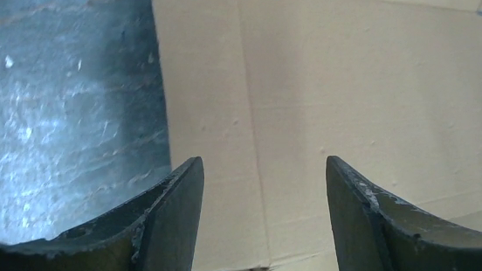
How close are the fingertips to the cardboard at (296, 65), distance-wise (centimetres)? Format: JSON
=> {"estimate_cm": 10.9}
